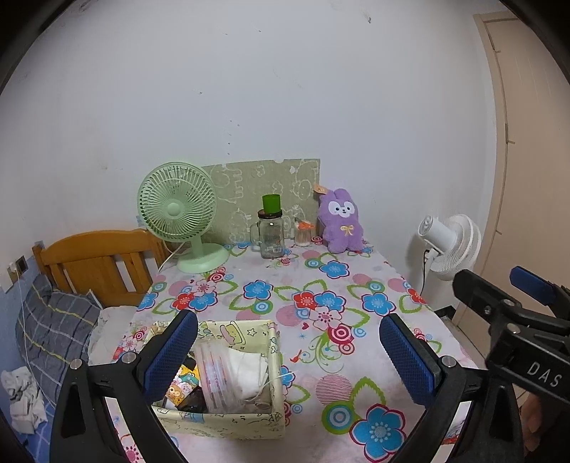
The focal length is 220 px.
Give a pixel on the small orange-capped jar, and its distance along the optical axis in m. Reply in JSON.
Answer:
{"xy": [303, 233], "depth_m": 0.715}

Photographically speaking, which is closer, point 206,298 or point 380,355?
point 380,355

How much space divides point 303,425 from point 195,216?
49.5cm

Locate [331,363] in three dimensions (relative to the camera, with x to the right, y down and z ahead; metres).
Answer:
(0.075, 0.195, 0.333)

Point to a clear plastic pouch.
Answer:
(217,370)

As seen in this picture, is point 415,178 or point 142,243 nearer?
point 142,243

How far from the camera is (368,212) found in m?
0.81

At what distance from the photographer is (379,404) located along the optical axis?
0.814 feet

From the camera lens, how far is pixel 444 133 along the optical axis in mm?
682

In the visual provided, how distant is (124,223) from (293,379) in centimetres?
79.7

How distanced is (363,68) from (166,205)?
78.2cm

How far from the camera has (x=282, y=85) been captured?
56.4 centimetres

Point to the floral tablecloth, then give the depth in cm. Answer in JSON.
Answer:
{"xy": [320, 320], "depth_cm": 42.8}

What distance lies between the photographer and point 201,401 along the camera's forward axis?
0.732 feet

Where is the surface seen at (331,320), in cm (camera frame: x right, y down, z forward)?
(9.0, 14.6, 42.7)

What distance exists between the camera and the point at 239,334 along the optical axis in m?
0.30

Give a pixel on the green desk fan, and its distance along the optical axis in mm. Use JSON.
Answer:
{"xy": [179, 213], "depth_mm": 481}

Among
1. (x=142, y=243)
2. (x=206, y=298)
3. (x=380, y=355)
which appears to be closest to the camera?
(x=380, y=355)

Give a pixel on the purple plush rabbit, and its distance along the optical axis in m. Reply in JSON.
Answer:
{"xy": [340, 221], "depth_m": 0.673}

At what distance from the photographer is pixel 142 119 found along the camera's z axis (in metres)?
0.53

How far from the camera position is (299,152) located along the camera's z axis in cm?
67.7

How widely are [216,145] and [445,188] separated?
98.4 cm
